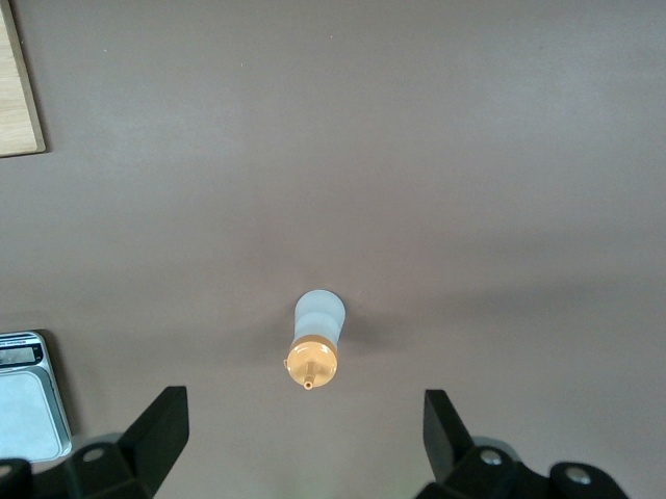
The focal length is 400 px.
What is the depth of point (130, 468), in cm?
11.1
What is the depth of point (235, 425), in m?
0.619
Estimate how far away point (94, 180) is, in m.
0.543
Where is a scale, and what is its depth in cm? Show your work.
Pixel: (35, 434)
Opposite edges: (35, 333), (35, 461)
Apparent size = 461 - 333 = 128 px
Physical size ≈ 19.5 cm
Depth = focal length × physical size / apparent size = 400 × 19.5 / 128 = 60.9 cm
